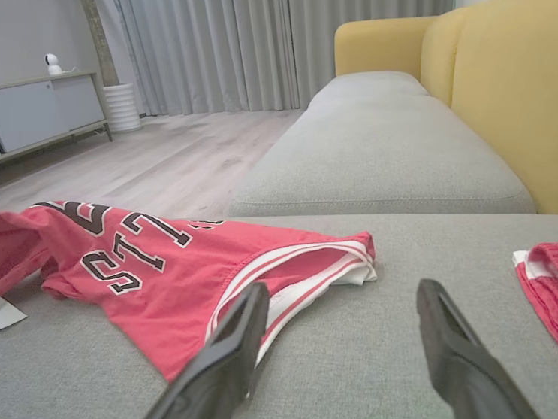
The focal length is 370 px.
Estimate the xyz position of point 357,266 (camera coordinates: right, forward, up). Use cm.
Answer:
(6.4, 29.7, -4.7)

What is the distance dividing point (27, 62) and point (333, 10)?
235.4 cm

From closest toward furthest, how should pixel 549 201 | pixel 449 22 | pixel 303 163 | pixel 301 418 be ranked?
1. pixel 301 418
2. pixel 549 201
3. pixel 303 163
4. pixel 449 22

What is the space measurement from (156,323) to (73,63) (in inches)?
137.70

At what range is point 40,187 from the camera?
217.7 cm

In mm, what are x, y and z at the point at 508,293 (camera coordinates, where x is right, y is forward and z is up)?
(185, 268, -66)

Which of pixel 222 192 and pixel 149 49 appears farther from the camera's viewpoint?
pixel 149 49

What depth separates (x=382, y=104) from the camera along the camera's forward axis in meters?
1.214

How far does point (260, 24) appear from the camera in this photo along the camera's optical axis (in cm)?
361.9

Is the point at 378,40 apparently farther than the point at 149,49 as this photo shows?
No

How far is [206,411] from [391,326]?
21.3cm

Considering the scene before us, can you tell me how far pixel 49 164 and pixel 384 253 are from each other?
9.188ft

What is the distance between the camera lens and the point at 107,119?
3.159m

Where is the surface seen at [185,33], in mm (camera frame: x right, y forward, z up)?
(-843, 3821, 1607)

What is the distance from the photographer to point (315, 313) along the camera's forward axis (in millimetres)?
276

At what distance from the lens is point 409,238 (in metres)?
0.377

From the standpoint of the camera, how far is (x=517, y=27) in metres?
0.795

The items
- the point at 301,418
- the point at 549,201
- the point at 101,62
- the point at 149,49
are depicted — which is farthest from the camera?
the point at 149,49

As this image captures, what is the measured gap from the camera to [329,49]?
11.672 feet

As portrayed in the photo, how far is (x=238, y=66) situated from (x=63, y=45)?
4.569 feet

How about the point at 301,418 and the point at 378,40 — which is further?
the point at 378,40

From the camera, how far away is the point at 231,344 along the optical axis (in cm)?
8.1

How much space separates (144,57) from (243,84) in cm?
98.8
